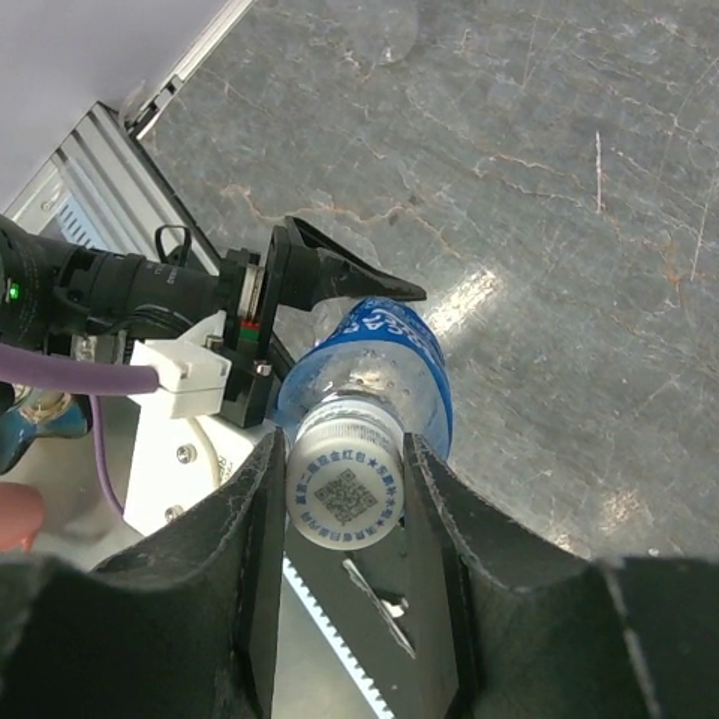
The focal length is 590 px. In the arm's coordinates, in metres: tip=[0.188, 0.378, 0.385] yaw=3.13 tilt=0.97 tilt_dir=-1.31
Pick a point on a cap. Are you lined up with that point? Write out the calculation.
Cap: pixel (345, 465)
Where the gripper would land if lowered vertically: (346, 442)
Offset right in the picture ≈ 0.006 m
Offset up in the picture ≈ -0.004 m
Picture right, in the arm's axes = (cos(yaw), sin(yaw)) = (cos(3.13), sin(3.13)) = (-1.000, 0.012)
Picture up, in the arm's axes = (-sin(yaw), cos(yaw)) = (-0.012, -1.000)
Move = offset right × picture right + offset up × picture up = 0.006 × (-1.000, 0.012) + (-0.004) × (-0.012, -1.000) = (-0.006, 0.004) m
Goal = tip + move = (0.188, 0.378) + (-0.006, 0.004) = (0.182, 0.382) m
Length of the move = √((-0.006)² + 0.004²) = 0.007 m
Lined up (within 0.02 m)? 0.007 < 0.02, so yes
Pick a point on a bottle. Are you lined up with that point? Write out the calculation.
Bottle: pixel (372, 385)
Where the gripper would land if lowered vertically: (346, 442)
Offset right in the picture ≈ 0.004 m
Offset up in the picture ≈ 0.014 m
Picture right, in the arm's axes = (cos(yaw), sin(yaw)) = (cos(3.13), sin(3.13)) = (-1.000, 0.012)
Picture up, in the arm's axes = (-sin(yaw), cos(yaw)) = (-0.012, -1.000)
Move = offset right × picture right + offset up × picture up = 0.004 × (-1.000, 0.012) + 0.014 × (-0.012, -1.000) = (-0.004, -0.014) m
Goal = tip + move = (0.188, 0.378) + (-0.004, -0.014) = (0.184, 0.364) m
Length of the move = √((-0.004)² + (-0.014)²) = 0.015 m
Lined up (within 0.02 m)? 0.015 < 0.02, so yes
